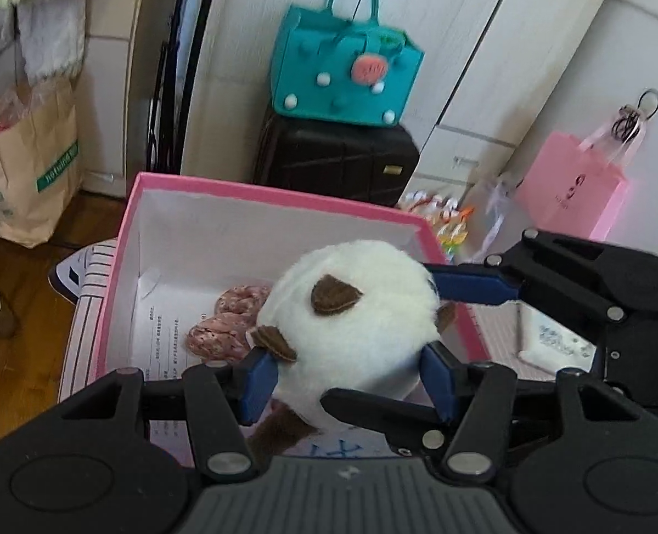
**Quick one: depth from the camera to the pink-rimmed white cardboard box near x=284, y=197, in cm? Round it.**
Approximately 26 centimetres.

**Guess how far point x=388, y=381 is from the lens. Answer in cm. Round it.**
Around 14 centimetres.

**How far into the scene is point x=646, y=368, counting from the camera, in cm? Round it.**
I'd say 11 centimetres.

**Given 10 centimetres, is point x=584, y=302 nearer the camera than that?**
no

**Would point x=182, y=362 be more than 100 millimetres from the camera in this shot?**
yes

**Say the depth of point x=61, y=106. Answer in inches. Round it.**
Roughly 30 inches from the viewpoint.

